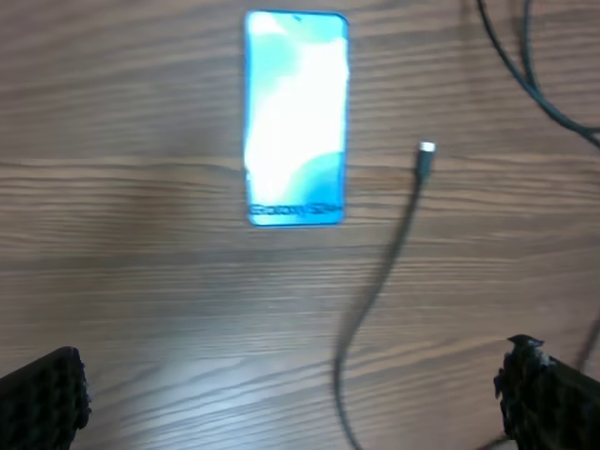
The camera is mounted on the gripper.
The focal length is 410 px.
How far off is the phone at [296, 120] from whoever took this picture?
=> 12.0 in
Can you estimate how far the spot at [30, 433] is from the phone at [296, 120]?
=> 10.4 in
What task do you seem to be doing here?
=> Possibly plugging a cable into a phone
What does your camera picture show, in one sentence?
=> It shows a blue and white phone-like object and a black cable with a connector on a brown wood-grain surface, with black gripper fingertips at the lower edges.
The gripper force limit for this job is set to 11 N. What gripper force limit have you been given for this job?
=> 11 N
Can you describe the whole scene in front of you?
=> A flat, phone-like object with a bright blue and white face lies on a dark wood-grain surface, with a black cable ending in a metal-tipped connector nearby. More dark cable runs along the right side. Two black textured gripper fingers show at the lower left and lower right edges.
